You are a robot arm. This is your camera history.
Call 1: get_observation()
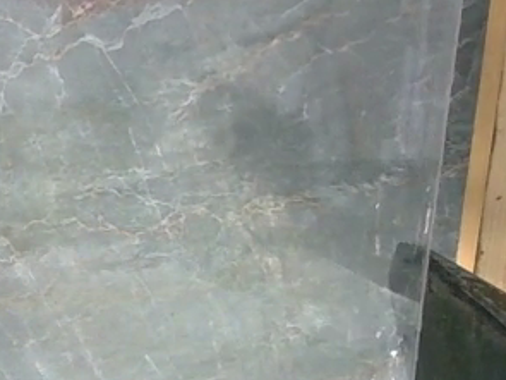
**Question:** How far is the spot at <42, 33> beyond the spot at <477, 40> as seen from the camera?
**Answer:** around 1.6 inches

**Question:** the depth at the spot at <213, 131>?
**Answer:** around 7.6 inches

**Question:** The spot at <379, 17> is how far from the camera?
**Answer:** around 6.7 inches

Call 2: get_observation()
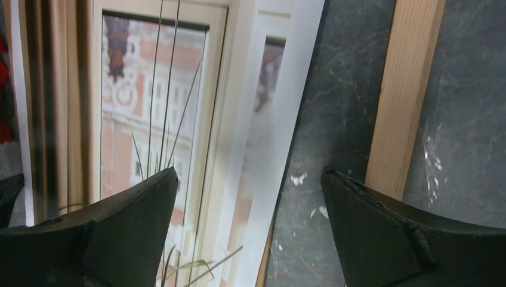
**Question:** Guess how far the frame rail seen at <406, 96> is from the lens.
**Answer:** around 4.6 inches

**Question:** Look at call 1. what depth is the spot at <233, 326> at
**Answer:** around 8.2 inches

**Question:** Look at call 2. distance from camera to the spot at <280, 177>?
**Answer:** around 6.5 inches

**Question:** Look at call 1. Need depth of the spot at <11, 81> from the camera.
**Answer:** around 8.3 inches

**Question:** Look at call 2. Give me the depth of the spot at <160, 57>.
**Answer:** around 7.3 inches

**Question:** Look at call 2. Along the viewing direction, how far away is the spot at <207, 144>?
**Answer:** around 7.1 inches

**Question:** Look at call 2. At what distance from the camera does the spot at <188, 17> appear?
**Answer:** around 6.6 inches

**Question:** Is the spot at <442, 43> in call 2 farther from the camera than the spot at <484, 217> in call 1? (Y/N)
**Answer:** N

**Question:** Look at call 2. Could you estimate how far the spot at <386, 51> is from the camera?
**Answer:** around 5.1 inches

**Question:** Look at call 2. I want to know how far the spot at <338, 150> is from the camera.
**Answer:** around 5.8 inches

